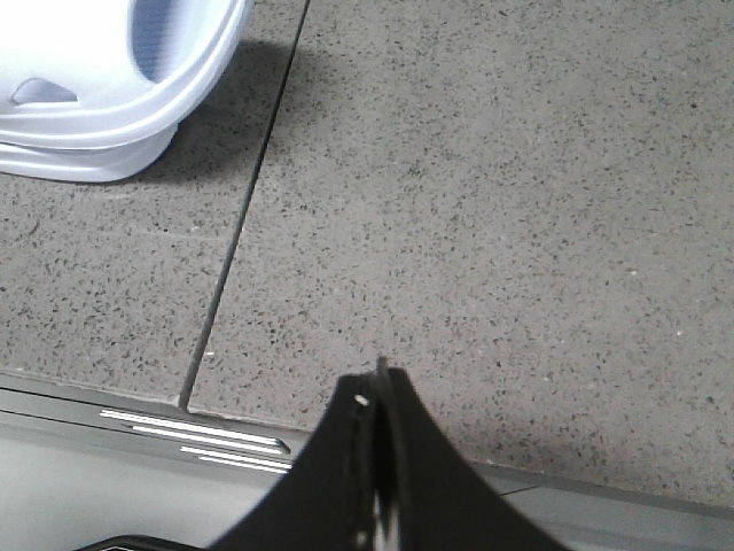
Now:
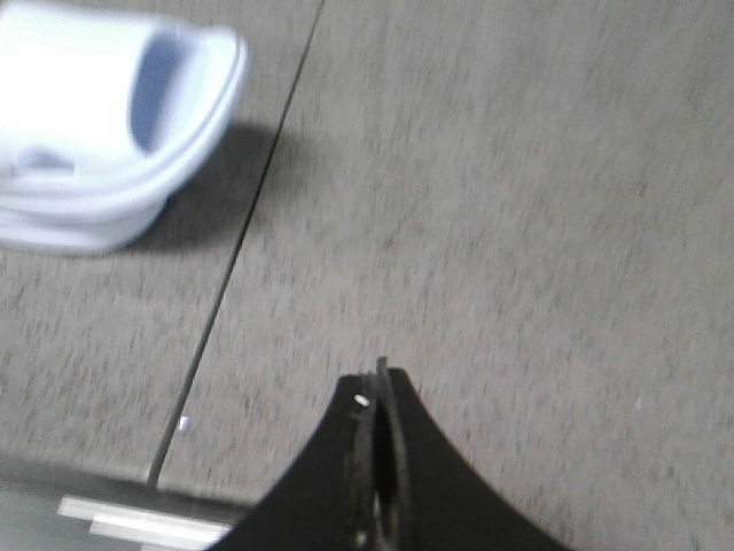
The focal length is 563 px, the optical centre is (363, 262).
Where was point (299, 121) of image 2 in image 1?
[316, 36]
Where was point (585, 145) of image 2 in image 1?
[630, 55]
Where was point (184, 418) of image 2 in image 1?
[209, 347]
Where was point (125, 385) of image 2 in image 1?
[148, 317]
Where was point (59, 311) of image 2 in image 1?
[77, 244]
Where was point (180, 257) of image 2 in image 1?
[197, 187]
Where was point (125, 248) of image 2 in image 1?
[138, 178]
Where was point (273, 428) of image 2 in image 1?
[298, 360]
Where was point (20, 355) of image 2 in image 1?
[41, 288]
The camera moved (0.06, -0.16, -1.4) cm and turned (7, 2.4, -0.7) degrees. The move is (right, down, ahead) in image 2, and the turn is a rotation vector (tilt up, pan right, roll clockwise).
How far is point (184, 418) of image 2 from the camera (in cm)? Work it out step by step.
Same point in image 1: (209, 347)
Lens distortion: small
Without the rotation = (209, 347) rotated by (-7, -2.4, 0.7) degrees = (177, 418)
Disparity in x = 177 - 184 = -7 px, too small to triangulate
Depth ≈ 26.8 cm
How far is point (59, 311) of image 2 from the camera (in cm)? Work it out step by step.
Same point in image 1: (77, 244)
Lens distortion: small
Without the rotation = (77, 244) rotated by (-7, -2.4, 0.7) degrees = (45, 310)
Disparity in x = 45 - 59 = -14 px
Pixels from centre = 45 - 363 = -318 px
Depth = (focal length * move right - pixels from centre * move ahead) / disparity = (563 * 0.06 - (-318) * (-1.4)) / (-14) = (33.78 - 445.2) / (-14) = -411.42 / (-14) = 29.4 cm
